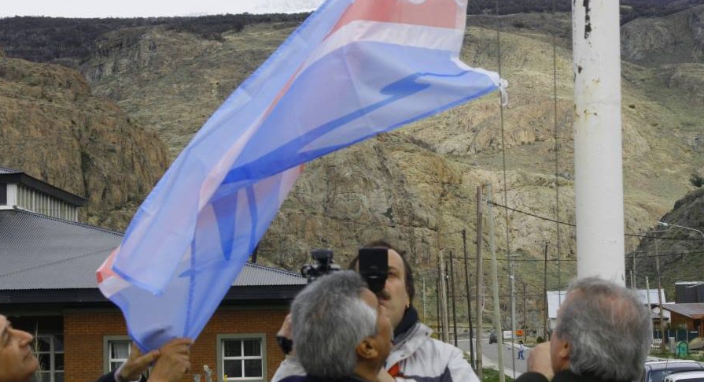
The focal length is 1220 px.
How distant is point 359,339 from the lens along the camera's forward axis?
13.0 feet

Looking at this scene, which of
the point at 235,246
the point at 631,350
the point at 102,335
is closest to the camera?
the point at 631,350

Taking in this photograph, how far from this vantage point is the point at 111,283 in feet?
16.4

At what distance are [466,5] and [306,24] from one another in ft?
2.78

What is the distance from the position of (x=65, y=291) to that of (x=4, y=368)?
1099 inches

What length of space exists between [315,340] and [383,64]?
1.99 metres

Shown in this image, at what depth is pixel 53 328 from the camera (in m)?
33.8

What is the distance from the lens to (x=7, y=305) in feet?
107

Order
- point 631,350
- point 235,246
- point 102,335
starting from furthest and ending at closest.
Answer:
point 102,335
point 235,246
point 631,350

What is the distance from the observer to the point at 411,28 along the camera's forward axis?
19.1ft

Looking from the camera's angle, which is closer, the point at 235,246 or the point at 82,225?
the point at 235,246

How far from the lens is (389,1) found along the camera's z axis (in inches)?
229

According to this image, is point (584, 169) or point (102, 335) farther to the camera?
point (102, 335)

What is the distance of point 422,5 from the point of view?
5.86 m

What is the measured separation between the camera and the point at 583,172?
6.06 meters

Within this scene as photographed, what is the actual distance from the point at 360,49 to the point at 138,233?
4.55 ft

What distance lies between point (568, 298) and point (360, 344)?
79 centimetres

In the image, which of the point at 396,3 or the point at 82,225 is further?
the point at 82,225

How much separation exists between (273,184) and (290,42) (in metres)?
0.69

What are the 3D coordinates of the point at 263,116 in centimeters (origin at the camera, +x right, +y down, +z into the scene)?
(-38, -32, 531)

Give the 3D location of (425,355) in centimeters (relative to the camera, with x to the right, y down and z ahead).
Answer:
(28, 63, 466)

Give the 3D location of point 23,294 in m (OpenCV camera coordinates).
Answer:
(-8.53, 2.70, 31.85)

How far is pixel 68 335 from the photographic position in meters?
32.9
